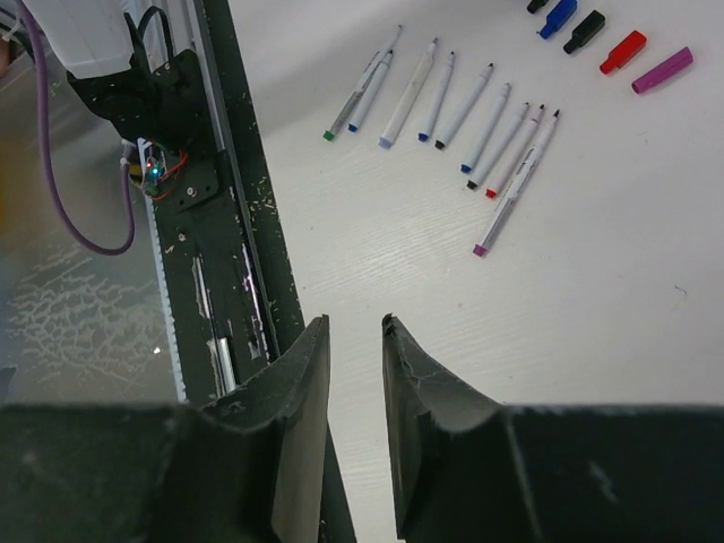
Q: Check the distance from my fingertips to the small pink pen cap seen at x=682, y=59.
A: 34.3 centimeters
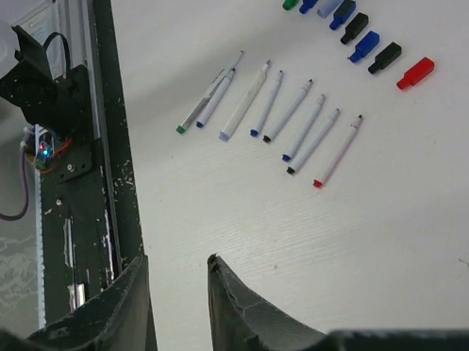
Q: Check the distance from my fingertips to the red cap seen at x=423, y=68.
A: 35.5 centimeters
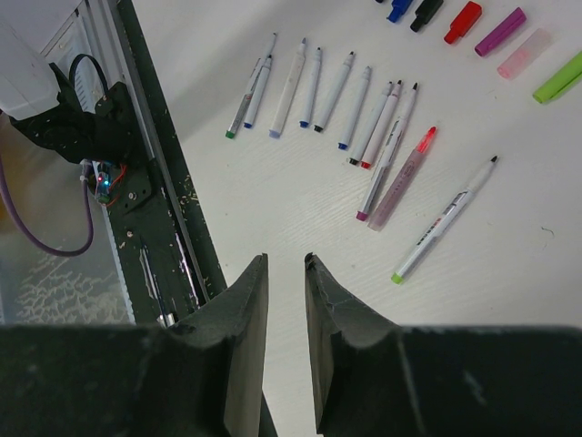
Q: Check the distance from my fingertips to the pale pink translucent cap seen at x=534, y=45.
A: 28.2 centimeters
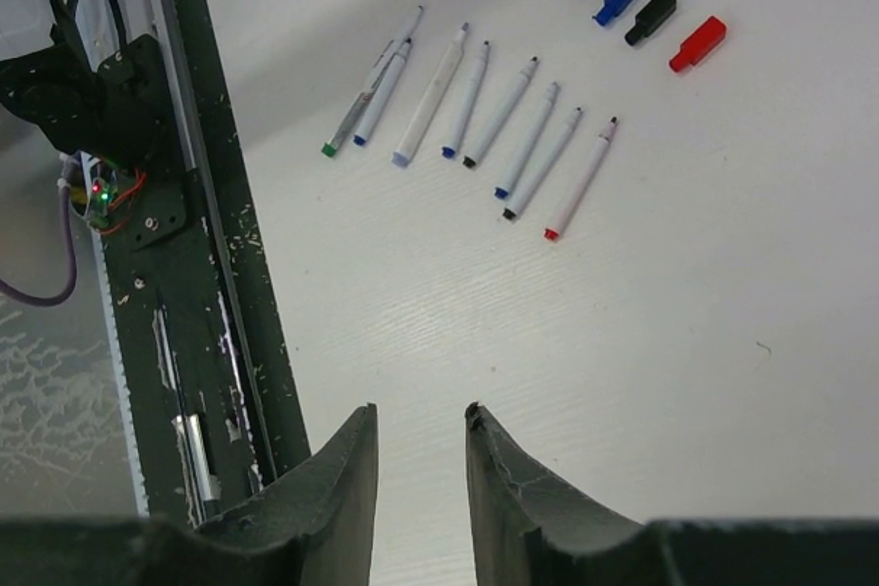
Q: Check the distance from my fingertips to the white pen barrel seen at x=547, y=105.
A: 30.0 centimeters
